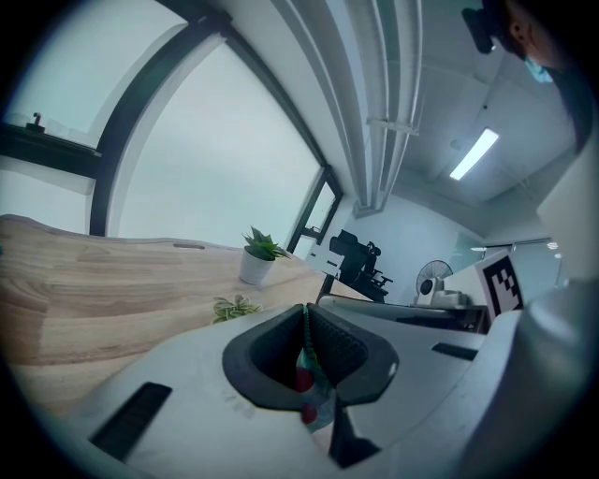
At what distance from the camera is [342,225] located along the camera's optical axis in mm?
2398

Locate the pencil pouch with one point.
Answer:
[315, 398]

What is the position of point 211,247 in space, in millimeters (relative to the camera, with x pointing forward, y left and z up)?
(532, 378, -40)

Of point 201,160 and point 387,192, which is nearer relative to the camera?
point 201,160

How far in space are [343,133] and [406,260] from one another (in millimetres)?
2842

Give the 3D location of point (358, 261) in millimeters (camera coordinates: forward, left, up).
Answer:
(2175, -932, -384)

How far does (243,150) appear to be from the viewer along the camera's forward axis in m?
0.795

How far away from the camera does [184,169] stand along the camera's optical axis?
571 millimetres

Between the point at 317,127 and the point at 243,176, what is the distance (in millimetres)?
752

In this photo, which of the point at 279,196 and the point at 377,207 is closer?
the point at 279,196

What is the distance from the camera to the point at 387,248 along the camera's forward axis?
281.7 cm

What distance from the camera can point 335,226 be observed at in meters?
2.434

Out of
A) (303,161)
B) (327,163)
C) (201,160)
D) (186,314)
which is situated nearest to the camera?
(186,314)

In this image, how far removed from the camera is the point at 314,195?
1.675 meters

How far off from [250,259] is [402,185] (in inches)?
146.04

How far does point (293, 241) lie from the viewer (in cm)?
172.3

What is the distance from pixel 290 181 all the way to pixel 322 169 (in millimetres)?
558

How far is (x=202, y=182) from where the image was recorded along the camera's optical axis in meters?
0.683
